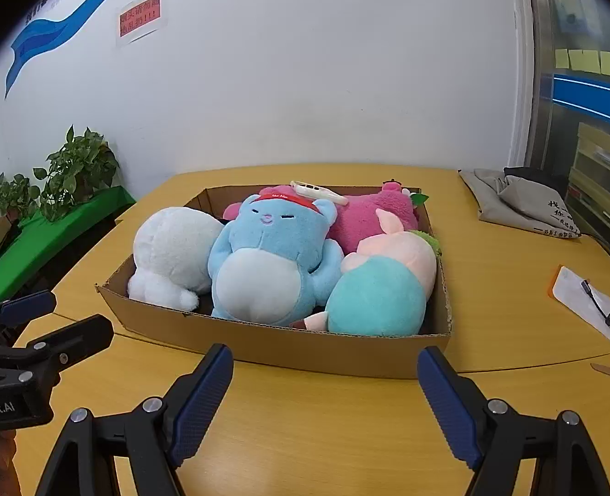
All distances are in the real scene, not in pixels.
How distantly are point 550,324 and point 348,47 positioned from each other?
2.953 feet

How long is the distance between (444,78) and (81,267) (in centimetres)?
117.8

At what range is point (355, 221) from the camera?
0.377m

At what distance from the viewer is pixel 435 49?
670 millimetres

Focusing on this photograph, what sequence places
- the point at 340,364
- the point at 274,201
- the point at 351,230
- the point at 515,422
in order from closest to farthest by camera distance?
the point at 515,422, the point at 340,364, the point at 274,201, the point at 351,230

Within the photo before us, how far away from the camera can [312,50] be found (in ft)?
2.464

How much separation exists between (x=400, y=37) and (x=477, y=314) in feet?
2.752

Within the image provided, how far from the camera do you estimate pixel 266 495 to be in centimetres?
18.0

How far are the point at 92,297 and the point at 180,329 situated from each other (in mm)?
311

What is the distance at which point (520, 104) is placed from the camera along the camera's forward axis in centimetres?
67.9

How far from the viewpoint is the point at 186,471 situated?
7.74 inches

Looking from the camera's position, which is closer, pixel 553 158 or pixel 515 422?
pixel 515 422

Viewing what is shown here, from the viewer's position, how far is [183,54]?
2.606ft

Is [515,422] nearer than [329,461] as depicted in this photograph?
Yes

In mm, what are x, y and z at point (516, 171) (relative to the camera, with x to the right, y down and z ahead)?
(668, -262, 699)

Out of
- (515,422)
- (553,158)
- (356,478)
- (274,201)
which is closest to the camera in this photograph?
(515,422)

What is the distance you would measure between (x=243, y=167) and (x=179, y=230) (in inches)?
28.72

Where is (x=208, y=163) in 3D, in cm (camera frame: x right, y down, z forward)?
(-38.0, -33.3, 103.7)

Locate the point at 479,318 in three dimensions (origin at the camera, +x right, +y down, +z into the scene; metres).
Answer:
(0.242, 0.095, 0.329)

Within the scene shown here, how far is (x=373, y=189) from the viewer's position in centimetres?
51.2

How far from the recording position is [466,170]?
2.855 ft

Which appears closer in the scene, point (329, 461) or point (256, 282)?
point (329, 461)

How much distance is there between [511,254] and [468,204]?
0.759 feet
